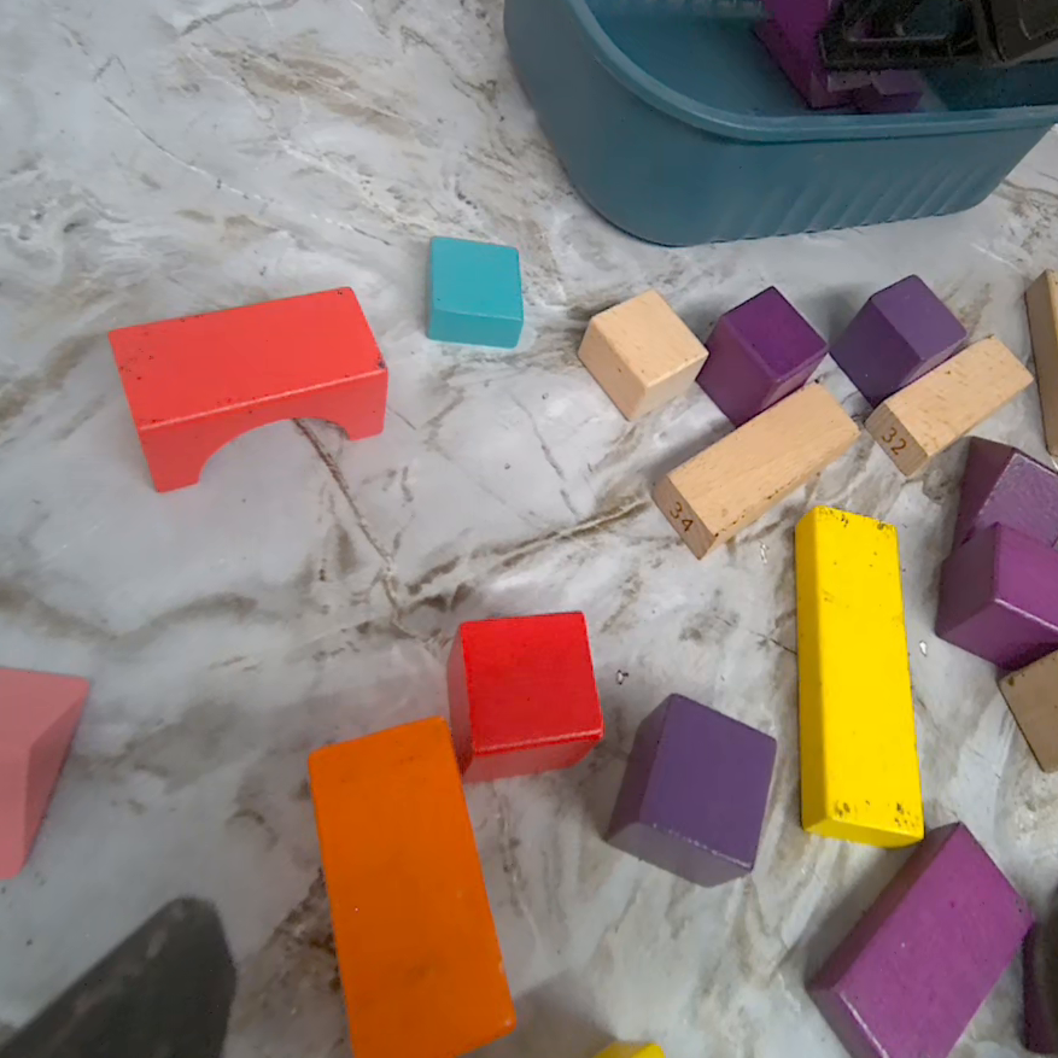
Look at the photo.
**If this image were projected onto a see-through screen, is the purple bar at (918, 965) on the left or right for viewers behind the screen?**
left

**A guess about which side of the purple bar the orange block at (420, 960) is on turned out incorrect. Which side was guessed, left or right?**
right

